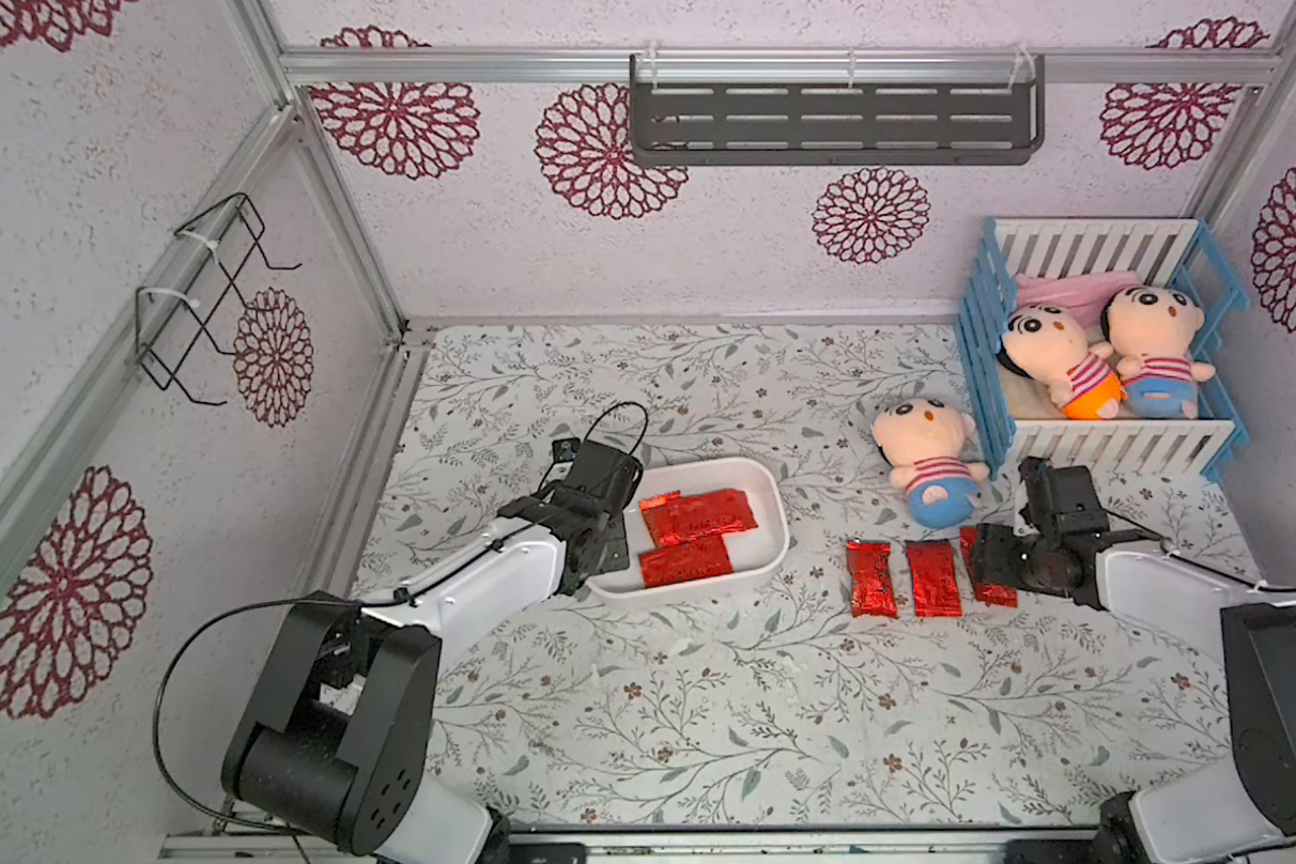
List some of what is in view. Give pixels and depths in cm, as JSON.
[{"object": "blue white toy crib", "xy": [1092, 345], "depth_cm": 105.4}, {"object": "plush doll orange shorts", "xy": [1050, 346], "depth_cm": 103.0}, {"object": "plush doll blue shorts crib", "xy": [1152, 329], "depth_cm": 102.0}, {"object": "pink blanket", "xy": [1084, 297], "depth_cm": 111.7}]
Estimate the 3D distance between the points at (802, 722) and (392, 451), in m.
0.656
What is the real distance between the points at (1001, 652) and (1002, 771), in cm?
12.8
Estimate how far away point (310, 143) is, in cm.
100.7
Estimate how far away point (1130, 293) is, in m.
1.028
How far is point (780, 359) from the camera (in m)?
1.193
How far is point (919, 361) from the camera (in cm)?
119.2
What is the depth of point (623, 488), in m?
0.763
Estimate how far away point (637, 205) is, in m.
1.131
